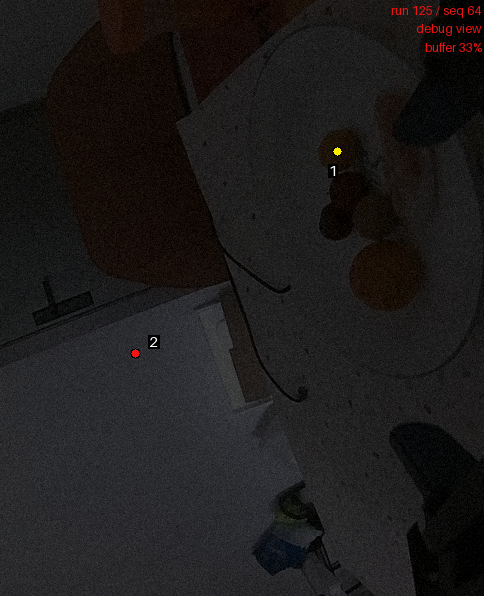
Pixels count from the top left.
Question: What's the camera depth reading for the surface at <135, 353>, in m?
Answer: 1.73m from the camera.

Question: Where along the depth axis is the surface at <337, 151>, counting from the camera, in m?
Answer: 0.26m from the camera.

